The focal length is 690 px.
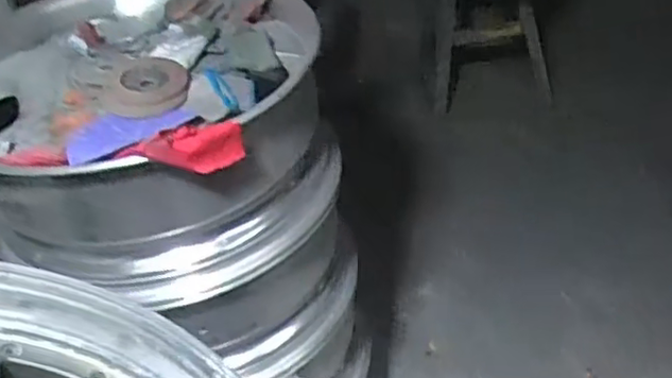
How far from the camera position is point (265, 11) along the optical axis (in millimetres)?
1028

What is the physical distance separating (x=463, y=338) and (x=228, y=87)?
2.848ft

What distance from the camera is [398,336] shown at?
1.455 metres

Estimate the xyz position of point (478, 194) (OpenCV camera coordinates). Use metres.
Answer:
(0.422, 0.017, 1.999)

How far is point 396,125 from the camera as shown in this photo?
1.939 metres

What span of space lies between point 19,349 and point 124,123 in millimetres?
315

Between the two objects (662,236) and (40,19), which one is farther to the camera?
(662,236)

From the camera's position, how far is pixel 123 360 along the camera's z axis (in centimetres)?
58.0

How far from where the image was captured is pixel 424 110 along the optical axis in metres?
1.921

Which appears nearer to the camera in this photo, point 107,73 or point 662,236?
point 107,73

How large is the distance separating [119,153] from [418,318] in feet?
2.965

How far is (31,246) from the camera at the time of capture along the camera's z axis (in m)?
0.886

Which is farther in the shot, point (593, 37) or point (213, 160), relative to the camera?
point (593, 37)

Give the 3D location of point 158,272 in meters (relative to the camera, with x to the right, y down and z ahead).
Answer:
(-0.218, 0.105, 0.897)

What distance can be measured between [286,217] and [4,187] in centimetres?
32.2

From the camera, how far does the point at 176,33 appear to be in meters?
0.922

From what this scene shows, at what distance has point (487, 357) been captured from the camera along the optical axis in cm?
145.3

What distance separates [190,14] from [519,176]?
4.106 ft

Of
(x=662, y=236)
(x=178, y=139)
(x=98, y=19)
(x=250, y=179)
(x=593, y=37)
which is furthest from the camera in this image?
(x=662, y=236)

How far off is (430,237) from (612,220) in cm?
54.5

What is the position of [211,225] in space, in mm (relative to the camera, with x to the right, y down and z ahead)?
(-149, 45, 872)

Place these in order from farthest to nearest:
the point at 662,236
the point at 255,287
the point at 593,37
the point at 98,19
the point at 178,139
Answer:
1. the point at 662,236
2. the point at 593,37
3. the point at 98,19
4. the point at 255,287
5. the point at 178,139

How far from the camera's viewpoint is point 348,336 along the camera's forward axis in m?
1.391
